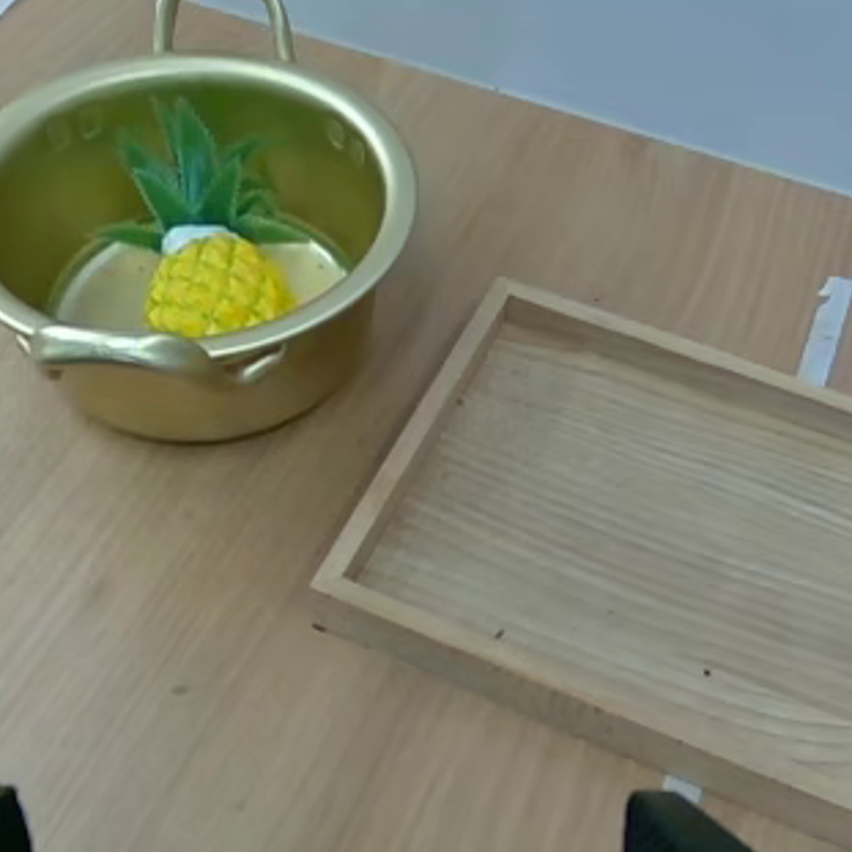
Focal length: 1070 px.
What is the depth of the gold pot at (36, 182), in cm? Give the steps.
Real span ≈ 15.8 cm
Edge pixels: (66, 78), (334, 387)
Span in pixels = √((334 - 66)² + (387 - 78)²) = 409 px
Depth = focal length × real span / span in pixels = 1070 × 15.8 / 409 = 41.3 cm
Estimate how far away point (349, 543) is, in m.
0.350
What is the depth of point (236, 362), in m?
0.340
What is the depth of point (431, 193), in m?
0.483
